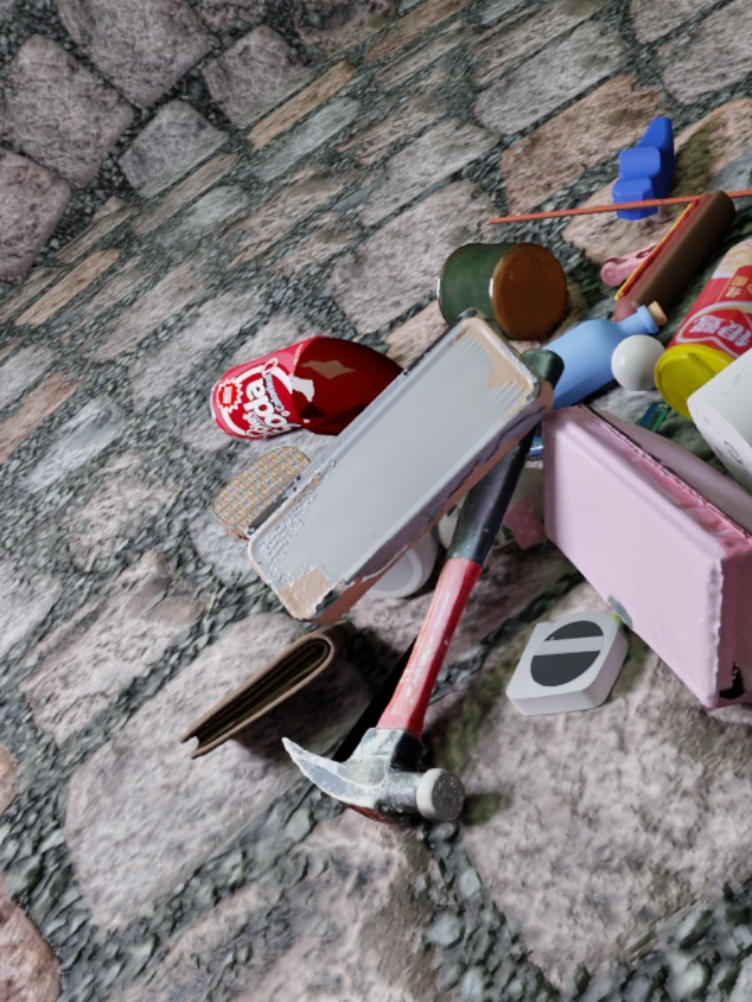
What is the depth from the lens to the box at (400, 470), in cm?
82.8
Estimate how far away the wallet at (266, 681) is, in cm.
84.6
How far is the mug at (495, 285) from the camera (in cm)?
109.4
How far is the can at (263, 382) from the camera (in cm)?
121.7
